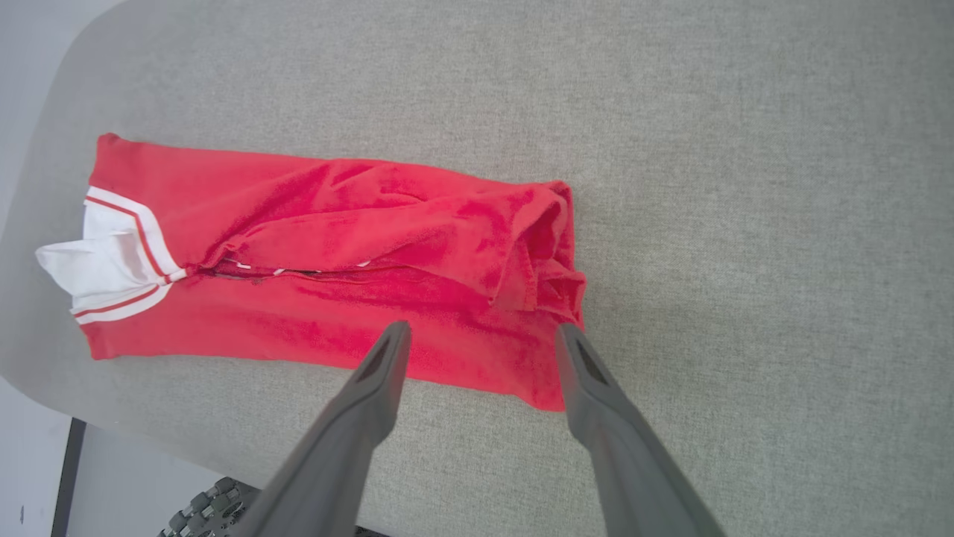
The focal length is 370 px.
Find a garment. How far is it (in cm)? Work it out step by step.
Position in the image: (336, 224)
Edges: (300, 362), (323, 160)
Size in pixels = sqrt((323 - 300)**2 + (362 - 160)**2) = 203 px
Real size ~ 12.8 cm
Depth = focal length * real size / size in pixels = 370 * 12.8 / 203 = 23.3 cm
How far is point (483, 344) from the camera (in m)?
0.192
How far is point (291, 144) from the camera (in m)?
0.268
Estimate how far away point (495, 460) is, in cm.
20.0
